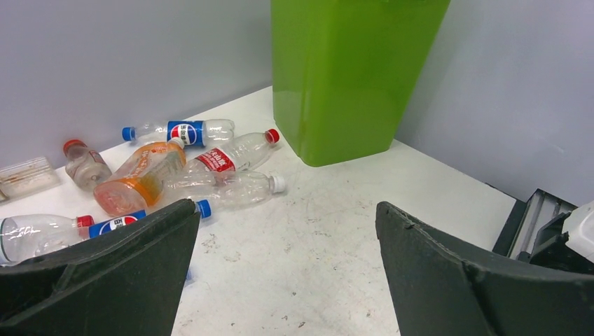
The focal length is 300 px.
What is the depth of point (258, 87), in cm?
90.8
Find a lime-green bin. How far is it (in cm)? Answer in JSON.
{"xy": [351, 45], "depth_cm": 48.4}
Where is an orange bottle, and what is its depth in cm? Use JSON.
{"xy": [129, 192], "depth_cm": 46.7}
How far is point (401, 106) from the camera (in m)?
0.64
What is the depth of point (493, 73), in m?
0.62
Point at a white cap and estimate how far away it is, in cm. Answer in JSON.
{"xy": [279, 187], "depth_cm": 57.1}
